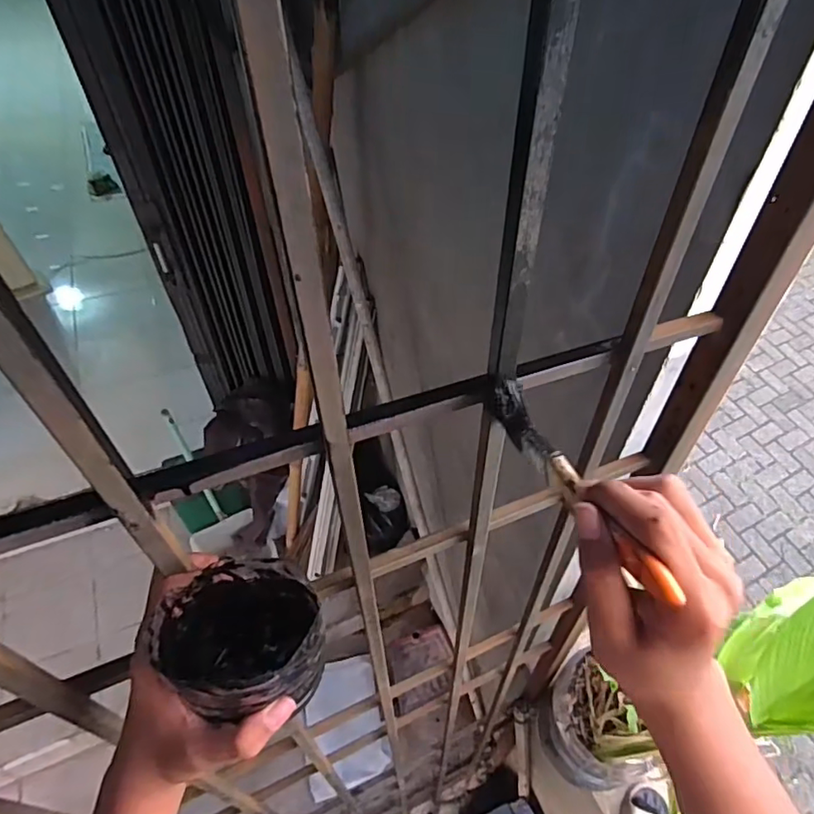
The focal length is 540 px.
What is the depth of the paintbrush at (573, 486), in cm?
30.6
